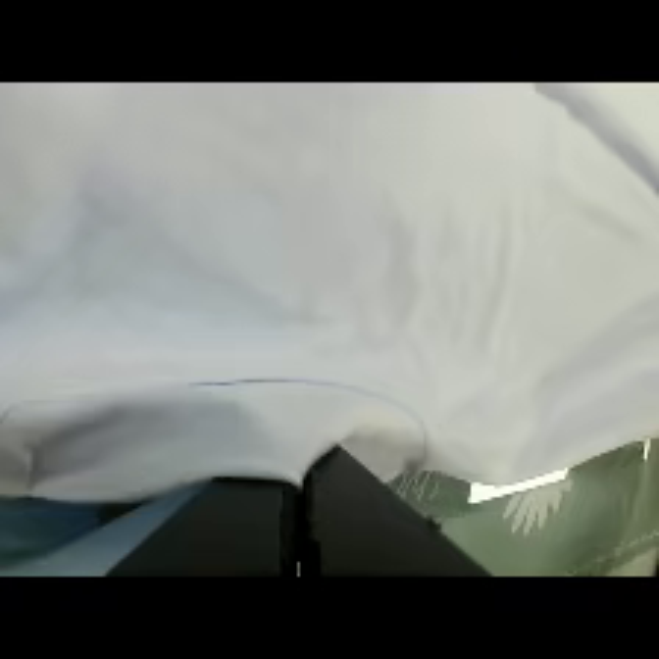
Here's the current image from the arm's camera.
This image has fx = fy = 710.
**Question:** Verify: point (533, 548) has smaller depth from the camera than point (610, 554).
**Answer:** Yes

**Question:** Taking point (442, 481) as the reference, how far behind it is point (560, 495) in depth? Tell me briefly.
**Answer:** 11.9 cm more distance.

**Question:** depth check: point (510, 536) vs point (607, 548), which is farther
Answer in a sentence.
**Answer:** Point (607, 548) is farther.

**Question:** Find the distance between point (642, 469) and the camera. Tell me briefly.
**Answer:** Depth: 60.2 cm.

